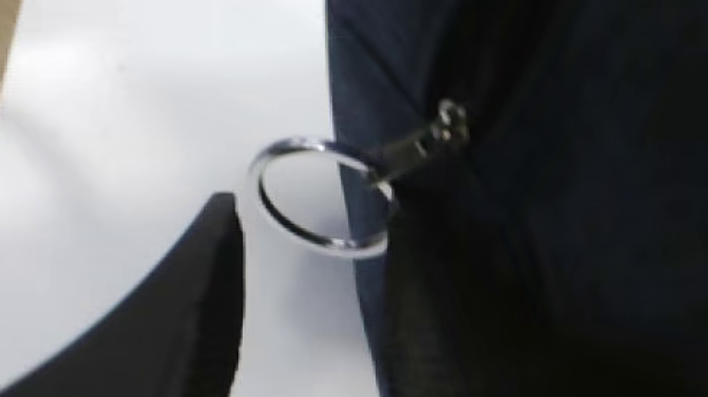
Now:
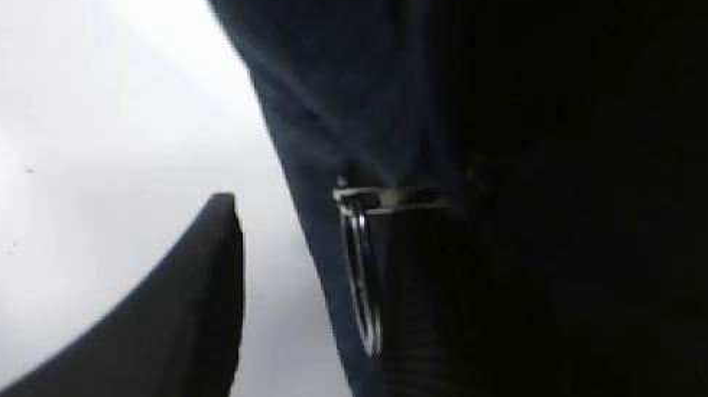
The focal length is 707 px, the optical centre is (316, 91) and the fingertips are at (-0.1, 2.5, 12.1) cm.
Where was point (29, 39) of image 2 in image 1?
out of view
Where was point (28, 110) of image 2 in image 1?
[120, 16]
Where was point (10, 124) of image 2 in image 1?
[103, 27]
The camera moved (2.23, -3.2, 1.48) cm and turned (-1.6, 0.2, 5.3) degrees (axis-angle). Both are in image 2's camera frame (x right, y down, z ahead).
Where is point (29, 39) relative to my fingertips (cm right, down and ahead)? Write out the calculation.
Same point in image 1: out of view, so can't triangulate
Depth: about 24.4 cm
Right of the camera = (x - centre x) * depth / focal length = (29 - 316) * 24.4 / 707 = -9.9 cm
Down from the camera = (y - centre y) * depth / focal length = (39 - 91) * 24.4 / 707 = -1.8 cm
From the fingertips = (right, down, depth) - fingertips = (-9.9, -1.8, 24.4) - (-0.1, 2.5, 12.1) = (-9.8, -4.3, 12.3) cm
Between the fingers? no
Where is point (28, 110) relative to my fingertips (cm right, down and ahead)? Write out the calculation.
Same point in image 1: (120, 16)
Lens distortion: small
Corrected for the turn = (120, 16) rotated by (1.6, -0.2, -5.3) degrees = (110, 15)
Shift in y = 15 - 110 = -95 px
Pixels from centre = 15 - 91 = -76 px
Depth = (focal length * move down - pixels from centre * move ahead) / shift = (707 * (-3.2) - (-76) * 1.48) / (-95) = (-2262.4 - (-112.48)) / (-95) = -2149.92 / (-95) = 22.6 cm
Right of the camera = (x - centre x) * depth / focal length = (28 - 316) * 22.6 / 707 = -9.2 cm
Down from the camera = (y - centre y) * depth / focal length = (110 - 91) * 22.6 / 707 = 0.6 cm
From the fingertips = (right, down, depth) - fingertips = (-9.2, 0.6, 22.6) - (-0.1, 2.5, 12.1) = (-9.1, -1.9, 10.5) cm
Between the fingers? no
